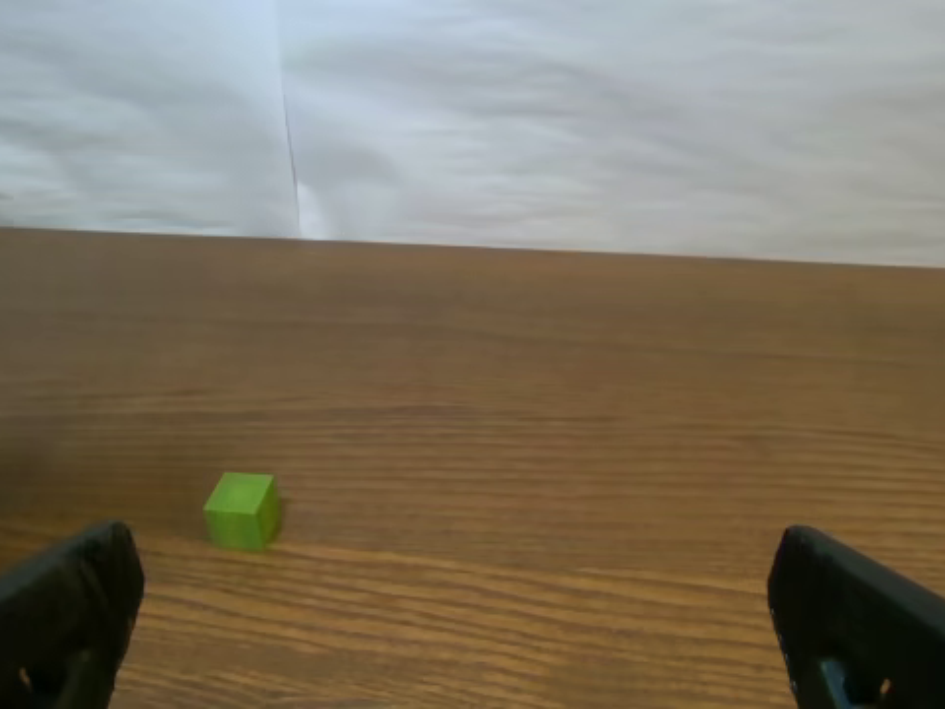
What's the straight-line gap from fingertip to the green cube? Answer in a sentence.
The gap from the gripper tips to the green cube is around 23.5 cm.
